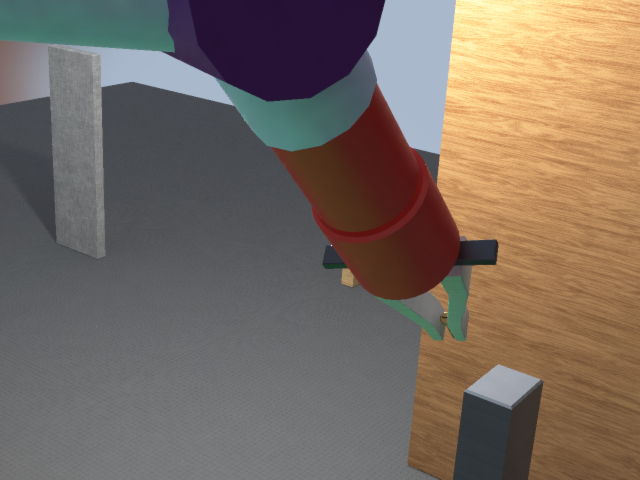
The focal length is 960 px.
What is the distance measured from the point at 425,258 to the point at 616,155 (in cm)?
157.5

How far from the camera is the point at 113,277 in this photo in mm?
3487

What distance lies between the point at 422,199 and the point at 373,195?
0.03 metres

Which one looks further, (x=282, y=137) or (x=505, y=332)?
(x=505, y=332)

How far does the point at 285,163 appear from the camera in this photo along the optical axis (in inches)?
16.54

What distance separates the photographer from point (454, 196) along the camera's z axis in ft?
7.18

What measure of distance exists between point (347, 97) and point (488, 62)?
1.74 metres

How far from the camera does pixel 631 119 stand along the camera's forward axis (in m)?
1.90

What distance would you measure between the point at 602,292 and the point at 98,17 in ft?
6.07

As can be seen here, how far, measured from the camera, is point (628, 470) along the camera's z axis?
2106mm

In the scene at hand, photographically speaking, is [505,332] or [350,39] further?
[505,332]

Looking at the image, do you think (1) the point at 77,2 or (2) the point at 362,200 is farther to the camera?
(2) the point at 362,200

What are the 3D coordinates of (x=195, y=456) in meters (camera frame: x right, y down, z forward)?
(-0.319, 0.554, 2.463)

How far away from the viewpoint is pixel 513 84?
6.665 ft

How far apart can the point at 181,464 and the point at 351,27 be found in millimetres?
2213

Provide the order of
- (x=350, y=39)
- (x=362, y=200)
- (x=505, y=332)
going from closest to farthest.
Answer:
(x=350, y=39) → (x=362, y=200) → (x=505, y=332)

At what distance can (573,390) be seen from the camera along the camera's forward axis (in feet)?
7.00

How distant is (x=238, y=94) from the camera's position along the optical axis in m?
0.38

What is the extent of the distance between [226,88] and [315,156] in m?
0.05

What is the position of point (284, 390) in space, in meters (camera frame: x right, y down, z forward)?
(-0.103, 0.438, 2.801)

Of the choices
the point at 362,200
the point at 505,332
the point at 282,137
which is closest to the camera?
the point at 282,137

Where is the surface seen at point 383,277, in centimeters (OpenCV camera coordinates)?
(3.2, 1.9, 47.8)

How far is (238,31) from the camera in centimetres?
31.8
